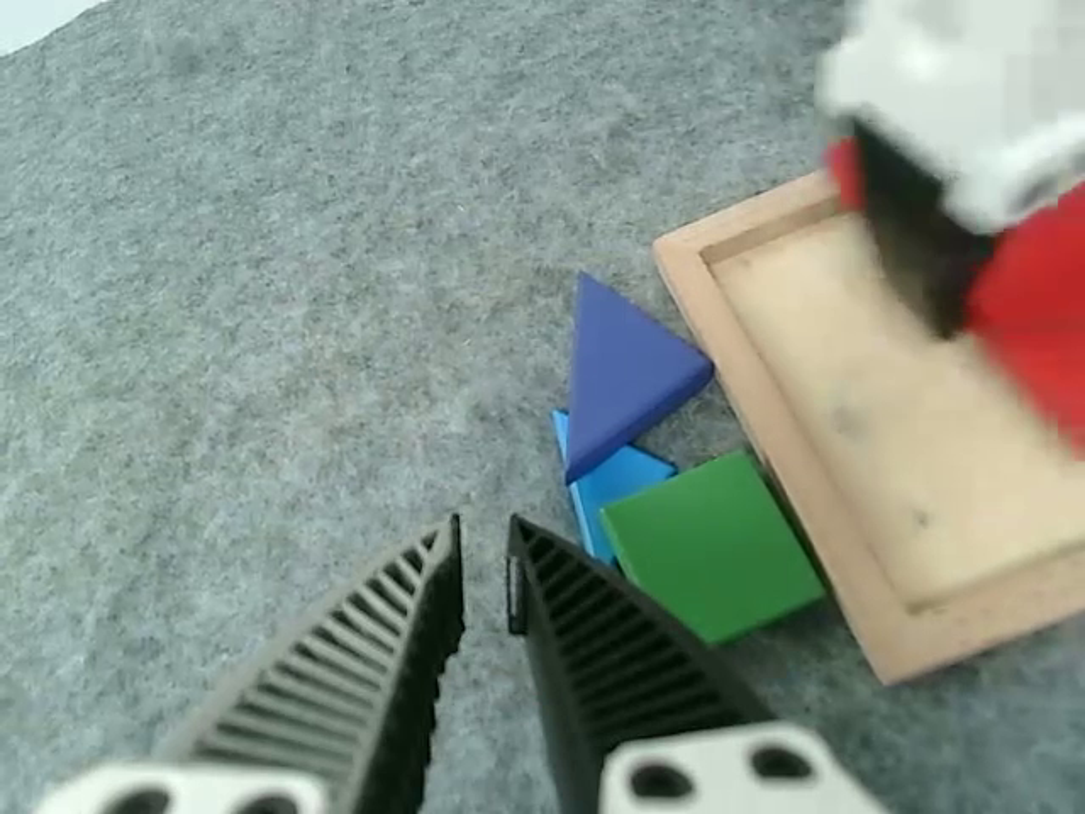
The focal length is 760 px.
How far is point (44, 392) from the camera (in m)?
0.25
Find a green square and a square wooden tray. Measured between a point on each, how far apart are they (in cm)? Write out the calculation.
Green square: at (712, 543), depth ≈ 16.2 cm
Square wooden tray: at (797, 441), depth ≈ 17.6 cm
Offset across the image ≈ 3.1 cm
Depth offset = 17.6 − 16.2 = 1.4 cm
Total distance = √(offset across the image² + depth offset²) = √(3.1² + 1.4²) = 3.4 cm
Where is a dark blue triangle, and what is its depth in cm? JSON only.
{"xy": [626, 363], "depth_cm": 19.2}
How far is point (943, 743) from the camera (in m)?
0.14
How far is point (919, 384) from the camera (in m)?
0.18
